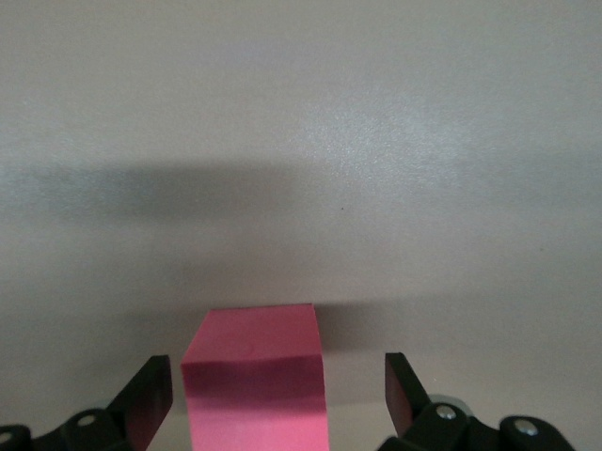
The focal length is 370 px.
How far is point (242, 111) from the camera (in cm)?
19.2
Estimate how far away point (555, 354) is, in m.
0.218
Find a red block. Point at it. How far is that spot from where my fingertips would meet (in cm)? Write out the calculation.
Where the fingertips would meet: pixel (279, 359), depth ≈ 16.4 cm
Red block: pixel (251, 364), depth ≈ 15.0 cm
Forward = object depth − fingertip depth = 15.0 − 16.4 = -1.4 cm
Right of the fingertips ≈ -1.1 cm
Down from the fingertips ≈ -0.3 cm
Total distance = √(forward² + right² + down²) = √((-1.4)² + (-1.1)² + (-0.3)²) = 1.8 cm
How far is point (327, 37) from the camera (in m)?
0.188
